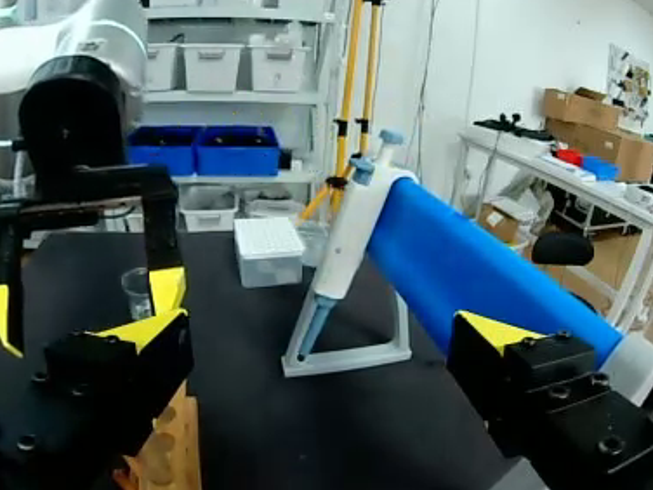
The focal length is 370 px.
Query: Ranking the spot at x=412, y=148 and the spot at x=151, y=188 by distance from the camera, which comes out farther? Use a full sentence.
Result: Measured from the camera, the farther of the spot at x=412, y=148 and the spot at x=151, y=188 is the spot at x=412, y=148.
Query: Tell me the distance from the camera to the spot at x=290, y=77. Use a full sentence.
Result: The distance from the camera to the spot at x=290, y=77 is 5.3 ft.
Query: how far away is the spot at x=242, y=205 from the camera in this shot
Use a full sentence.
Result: The distance from the camera to the spot at x=242, y=205 is 6.9 ft.
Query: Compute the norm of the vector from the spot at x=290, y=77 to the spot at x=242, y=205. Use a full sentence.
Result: A straight line from the spot at x=290, y=77 to the spot at x=242, y=205 would be 2.7 ft long.
